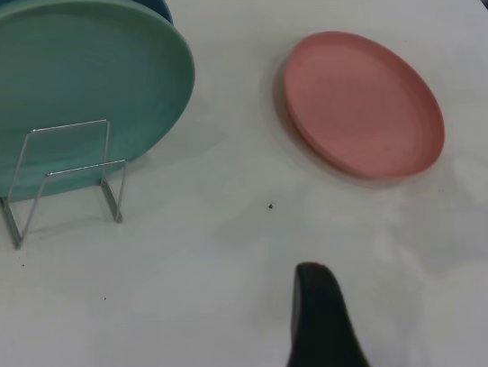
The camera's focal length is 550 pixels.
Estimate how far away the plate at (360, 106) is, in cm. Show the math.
True size ≈ 19.6 cm
Edge pixels: (289, 58), (437, 158)
Size in the image = √((437 - 289)² + (158 - 58)²) = 179 px
Distance from the camera = focal length × true size / size in the image = 550 × 19.6 / 179 = 60.2 cm
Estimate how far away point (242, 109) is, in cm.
58.4
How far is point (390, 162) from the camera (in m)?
0.602
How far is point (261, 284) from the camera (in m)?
0.482
